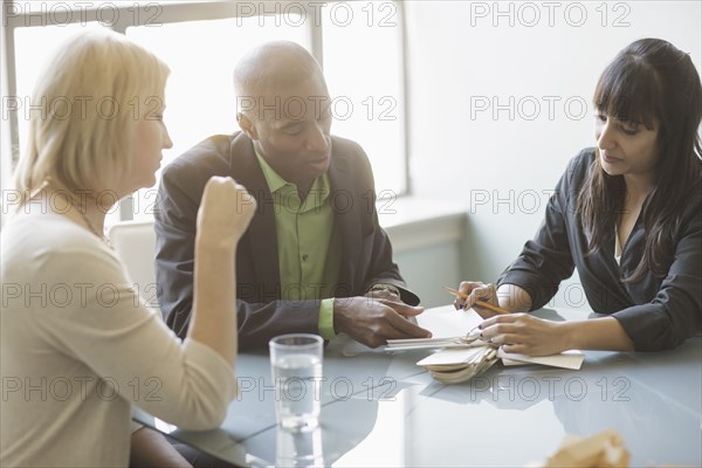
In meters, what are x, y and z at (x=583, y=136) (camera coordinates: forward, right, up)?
(3.09, 0.79, 0.33)

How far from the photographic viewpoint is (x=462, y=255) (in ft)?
11.9

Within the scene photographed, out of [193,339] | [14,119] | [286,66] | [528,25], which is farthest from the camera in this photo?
[528,25]

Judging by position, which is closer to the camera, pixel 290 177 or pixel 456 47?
pixel 290 177

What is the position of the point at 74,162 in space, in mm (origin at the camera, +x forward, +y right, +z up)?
(1431, -433, 113)

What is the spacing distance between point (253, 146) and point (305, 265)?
12.0 inches

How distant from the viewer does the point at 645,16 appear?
283cm

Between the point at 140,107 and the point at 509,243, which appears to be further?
the point at 509,243

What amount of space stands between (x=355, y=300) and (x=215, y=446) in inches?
21.9

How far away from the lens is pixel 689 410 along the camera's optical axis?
1.51 m

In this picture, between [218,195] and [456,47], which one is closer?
[218,195]

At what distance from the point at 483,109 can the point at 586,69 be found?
18.8 inches

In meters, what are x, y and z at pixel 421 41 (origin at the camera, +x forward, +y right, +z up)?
(3.59, 0.28, 0.75)

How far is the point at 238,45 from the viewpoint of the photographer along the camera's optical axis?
311 centimetres

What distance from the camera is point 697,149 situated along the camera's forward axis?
205cm

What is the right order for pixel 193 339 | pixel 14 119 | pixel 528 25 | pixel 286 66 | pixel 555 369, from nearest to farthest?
pixel 193 339, pixel 555 369, pixel 286 66, pixel 14 119, pixel 528 25

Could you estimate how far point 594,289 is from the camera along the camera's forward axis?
7.15 feet

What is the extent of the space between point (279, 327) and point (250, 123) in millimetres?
527

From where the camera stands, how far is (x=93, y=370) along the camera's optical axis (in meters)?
1.38

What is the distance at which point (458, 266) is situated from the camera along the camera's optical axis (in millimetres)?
3641

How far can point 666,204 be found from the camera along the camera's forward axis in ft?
6.49

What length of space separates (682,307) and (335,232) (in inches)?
32.3

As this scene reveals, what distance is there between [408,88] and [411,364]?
209 centimetres
